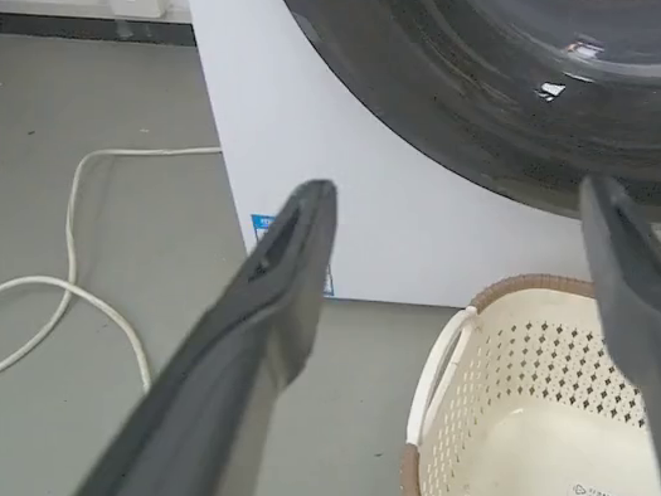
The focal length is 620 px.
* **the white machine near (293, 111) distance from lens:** 19.5 inches
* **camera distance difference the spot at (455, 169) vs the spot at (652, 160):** 2.4 inches
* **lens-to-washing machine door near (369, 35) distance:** 15.7 inches
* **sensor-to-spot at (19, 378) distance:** 27.1 inches
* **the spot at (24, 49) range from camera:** 46.0 inches
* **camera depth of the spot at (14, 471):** 24.4 inches
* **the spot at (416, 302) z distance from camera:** 25.1 inches
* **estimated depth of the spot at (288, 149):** 20.7 inches
